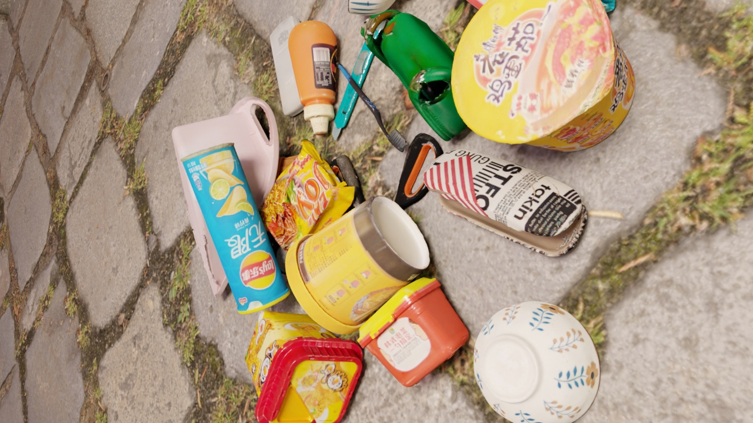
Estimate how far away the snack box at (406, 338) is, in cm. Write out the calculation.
Opposite edges: (363, 347), (437, 279)
Actual size ≈ 10.3 cm
Apparent size = sqrt((437 - 363)^2 + (347 - 279)^2) = 100 px
Focal length ≈ 540 px
Distance = focal length * actual size / apparent size = 540 * 10.3 / 100 = 55.6 cm
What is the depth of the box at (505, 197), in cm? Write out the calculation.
Opposite edges: (430, 164), (583, 231)
Actual size ≈ 16.2 cm
Apparent size = sqrt((583 - 430)^2 + (231 - 164)^2) = 167 px
Distance = focal length * actual size / apparent size = 540 * 16.2 / 167 = 52.4 cm
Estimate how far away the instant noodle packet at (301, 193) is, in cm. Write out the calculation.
Opposite edges: (268, 231), (331, 168)
Actual size ≈ 11.4 cm
Apparent size = sqrt((331 - 268)^2 + (231 - 168)^2) = 89 px
Distance = focal length * actual size / apparent size = 540 * 11.4 / 89 = 69.2 cm
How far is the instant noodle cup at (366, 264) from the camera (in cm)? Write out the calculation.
Opposite edges: (301, 306), (406, 212)
Actual size ≈ 15.0 cm
Apparent size = sqrt((406 - 301)^2 + (306 - 212)^2) = 141 px
Distance = focal length * actual size / apparent size = 540 * 15.0 / 141 = 57.4 cm
